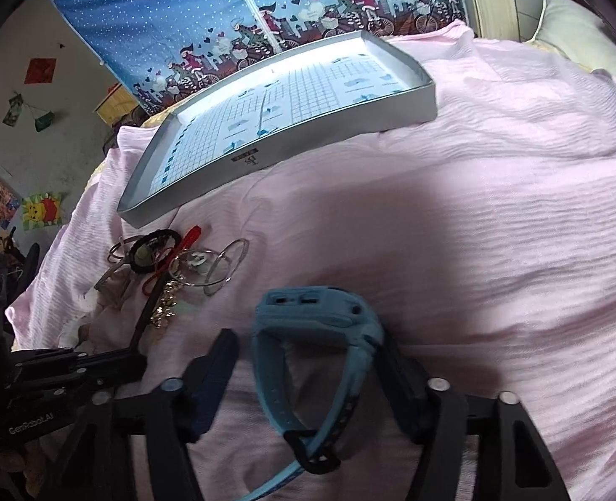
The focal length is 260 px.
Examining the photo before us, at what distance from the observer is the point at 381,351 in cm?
8.3

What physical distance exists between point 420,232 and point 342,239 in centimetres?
4.2

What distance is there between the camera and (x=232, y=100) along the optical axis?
1.095ft

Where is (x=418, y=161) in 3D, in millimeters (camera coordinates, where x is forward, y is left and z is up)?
(151, -72, 59)

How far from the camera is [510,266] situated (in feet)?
0.309

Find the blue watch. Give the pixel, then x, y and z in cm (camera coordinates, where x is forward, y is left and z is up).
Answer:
[322, 324], at (8.7, -0.5, -2.5)

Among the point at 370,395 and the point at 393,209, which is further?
the point at 393,209

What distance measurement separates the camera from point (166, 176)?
0.953ft

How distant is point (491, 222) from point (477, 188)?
0.079 ft

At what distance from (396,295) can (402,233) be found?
0.034 m

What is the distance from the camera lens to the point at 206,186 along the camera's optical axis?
0.718ft

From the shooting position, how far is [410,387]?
67 millimetres

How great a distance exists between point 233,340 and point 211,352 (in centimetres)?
1.3

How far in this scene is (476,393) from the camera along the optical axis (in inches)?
2.89

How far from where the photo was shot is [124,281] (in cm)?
19.3

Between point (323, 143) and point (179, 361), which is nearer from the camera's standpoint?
point (179, 361)

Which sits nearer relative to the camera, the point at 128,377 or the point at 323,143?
the point at 128,377

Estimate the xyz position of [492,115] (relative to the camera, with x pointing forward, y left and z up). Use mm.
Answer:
(150, -150, 114)
